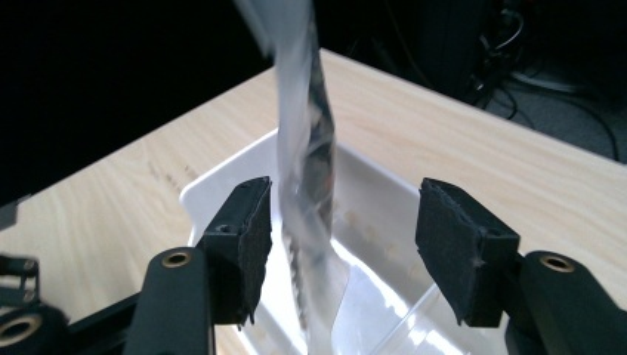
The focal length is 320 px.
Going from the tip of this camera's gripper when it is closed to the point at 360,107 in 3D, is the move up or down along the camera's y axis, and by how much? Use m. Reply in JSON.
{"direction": "up", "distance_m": 0.103}

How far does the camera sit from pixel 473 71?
1289 mm

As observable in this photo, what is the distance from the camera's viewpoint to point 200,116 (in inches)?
19.05

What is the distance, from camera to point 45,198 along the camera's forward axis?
409 millimetres

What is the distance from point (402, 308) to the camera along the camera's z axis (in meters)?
0.25

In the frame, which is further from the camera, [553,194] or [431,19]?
[431,19]

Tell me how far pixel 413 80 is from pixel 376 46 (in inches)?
8.50

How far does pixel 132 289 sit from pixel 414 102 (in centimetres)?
39.0

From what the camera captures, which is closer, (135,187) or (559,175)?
(559,175)

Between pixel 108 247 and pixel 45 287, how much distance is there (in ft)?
0.21

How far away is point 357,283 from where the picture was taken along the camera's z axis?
27.2 cm

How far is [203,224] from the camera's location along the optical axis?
0.872 ft

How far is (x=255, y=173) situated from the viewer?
28.0cm

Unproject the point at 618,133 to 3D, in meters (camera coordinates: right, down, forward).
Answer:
(1.147, -0.163, 1.198)

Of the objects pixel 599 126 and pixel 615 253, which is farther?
pixel 599 126

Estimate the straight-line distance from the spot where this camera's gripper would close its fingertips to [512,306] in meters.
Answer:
0.06

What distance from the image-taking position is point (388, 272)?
271 mm

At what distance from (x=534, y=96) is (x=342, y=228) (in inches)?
59.81

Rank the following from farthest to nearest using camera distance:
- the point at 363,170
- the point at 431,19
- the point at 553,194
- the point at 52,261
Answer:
the point at 431,19, the point at 52,261, the point at 553,194, the point at 363,170

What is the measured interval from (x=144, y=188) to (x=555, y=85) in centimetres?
167.1

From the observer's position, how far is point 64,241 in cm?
35.5

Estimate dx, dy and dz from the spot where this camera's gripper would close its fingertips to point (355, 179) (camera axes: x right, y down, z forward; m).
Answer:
(0.026, -0.005, 0.152)

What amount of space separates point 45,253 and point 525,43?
1730 mm

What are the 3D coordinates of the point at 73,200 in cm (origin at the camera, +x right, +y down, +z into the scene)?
(-30.0, 2.9, 39.9)

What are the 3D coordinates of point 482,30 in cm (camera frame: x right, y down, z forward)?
(62.8, -54.4, 118.1)

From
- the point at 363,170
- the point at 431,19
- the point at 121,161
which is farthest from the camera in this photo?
the point at 431,19

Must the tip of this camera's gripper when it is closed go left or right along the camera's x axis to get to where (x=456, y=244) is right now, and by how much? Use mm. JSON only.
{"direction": "right", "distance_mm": 26}
